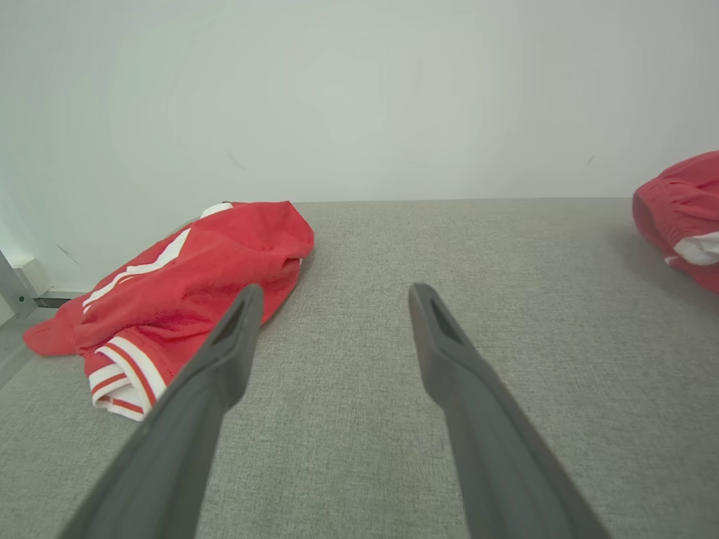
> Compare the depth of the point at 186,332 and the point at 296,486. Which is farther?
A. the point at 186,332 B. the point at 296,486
A
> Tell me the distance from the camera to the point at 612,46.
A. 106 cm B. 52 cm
B
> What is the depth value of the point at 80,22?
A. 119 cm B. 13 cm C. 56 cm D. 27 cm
C
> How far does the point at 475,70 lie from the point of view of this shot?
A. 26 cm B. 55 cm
B
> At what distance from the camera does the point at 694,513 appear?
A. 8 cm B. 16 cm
B
